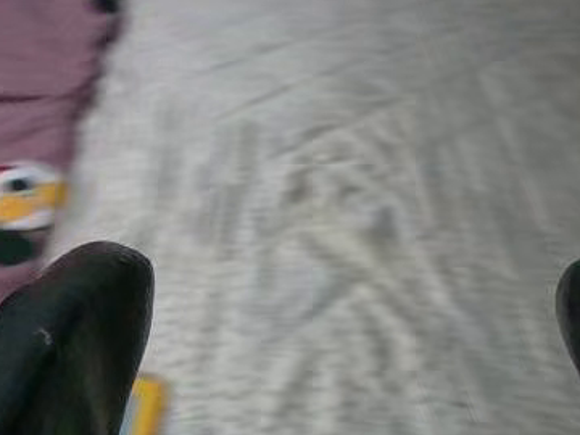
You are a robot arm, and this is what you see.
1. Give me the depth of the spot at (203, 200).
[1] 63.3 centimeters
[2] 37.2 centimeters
1
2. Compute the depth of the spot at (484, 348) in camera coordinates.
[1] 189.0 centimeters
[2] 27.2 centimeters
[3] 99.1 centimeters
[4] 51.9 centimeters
4
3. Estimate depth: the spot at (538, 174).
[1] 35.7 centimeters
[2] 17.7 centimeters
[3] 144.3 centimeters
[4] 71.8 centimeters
4
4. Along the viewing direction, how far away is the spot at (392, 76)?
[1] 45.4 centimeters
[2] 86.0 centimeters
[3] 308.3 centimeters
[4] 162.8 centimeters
2
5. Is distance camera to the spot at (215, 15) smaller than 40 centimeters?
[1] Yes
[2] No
2
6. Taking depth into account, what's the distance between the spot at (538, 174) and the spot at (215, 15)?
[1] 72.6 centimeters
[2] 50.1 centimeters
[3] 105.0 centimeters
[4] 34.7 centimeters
2
